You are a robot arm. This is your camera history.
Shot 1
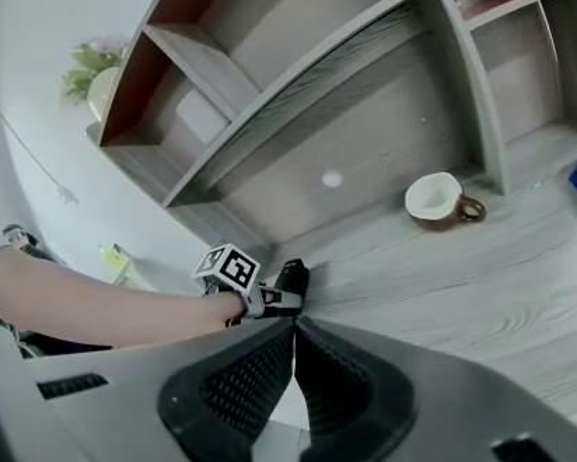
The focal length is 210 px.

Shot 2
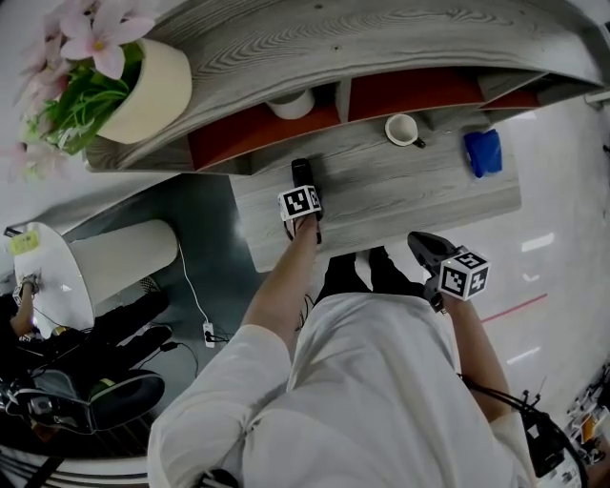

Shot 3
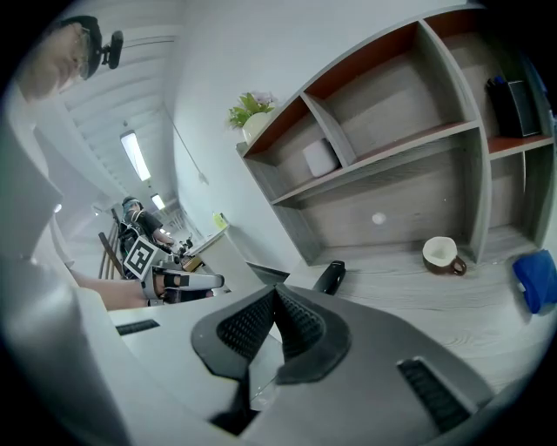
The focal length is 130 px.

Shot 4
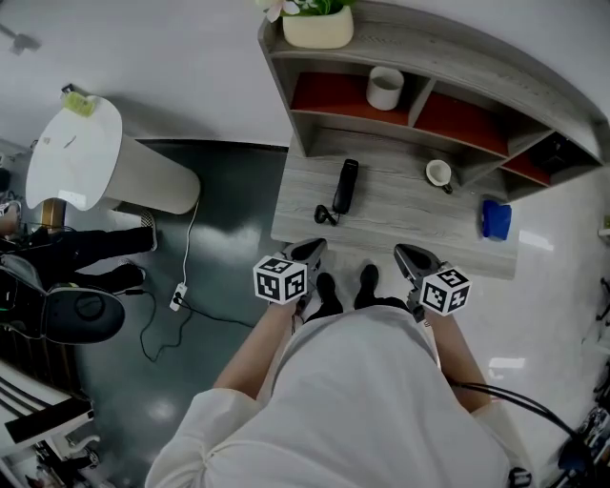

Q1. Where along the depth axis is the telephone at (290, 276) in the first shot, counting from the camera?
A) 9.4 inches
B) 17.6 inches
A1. B) 17.6 inches

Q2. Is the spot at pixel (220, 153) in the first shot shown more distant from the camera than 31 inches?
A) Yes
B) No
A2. B) No

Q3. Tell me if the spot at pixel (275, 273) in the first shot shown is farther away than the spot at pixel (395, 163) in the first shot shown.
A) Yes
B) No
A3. A) Yes

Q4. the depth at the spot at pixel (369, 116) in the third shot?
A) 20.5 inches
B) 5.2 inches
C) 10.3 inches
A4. C) 10.3 inches

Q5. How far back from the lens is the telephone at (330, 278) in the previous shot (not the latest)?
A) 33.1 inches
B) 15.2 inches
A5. B) 15.2 inches

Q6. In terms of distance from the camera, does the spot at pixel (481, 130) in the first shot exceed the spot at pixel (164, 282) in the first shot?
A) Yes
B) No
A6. B) No

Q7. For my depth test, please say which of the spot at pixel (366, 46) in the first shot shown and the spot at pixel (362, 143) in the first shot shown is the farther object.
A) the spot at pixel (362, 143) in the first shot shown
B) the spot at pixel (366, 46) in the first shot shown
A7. A) the spot at pixel (362, 143) in the first shot shown

